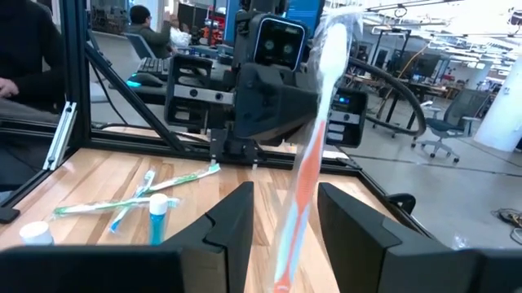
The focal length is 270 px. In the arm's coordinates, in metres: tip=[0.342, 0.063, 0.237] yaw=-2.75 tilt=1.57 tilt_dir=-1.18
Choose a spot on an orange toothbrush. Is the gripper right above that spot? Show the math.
Orange toothbrush: at (310, 155)
Where the gripper would land: below the image
Gap right in the image ≈ 0.018 m
Gap up in the image ≈ 0.049 m
Image right, in the arm's axes = (cos(yaw), sin(yaw)) = (cos(-2.75), sin(-2.75)) = (-0.924, -0.382)
Image up, in the arm's axes = (-sin(yaw), cos(yaw)) = (0.382, -0.924)
Move = gap right × image right + gap up × image up = 0.018 × (-0.924, -0.382) + 0.049 × (0.382, -0.924) = (0.002, -0.052) m
Goal = tip + move = (0.342, 0.063) + (0.002, -0.052) = (0.344, 0.011) m
Distance to move = √(0.002² + (-0.052)²) = 0.052 m
Lined up (within 0.02 m)? 0.052 ≥ 0.02, so no
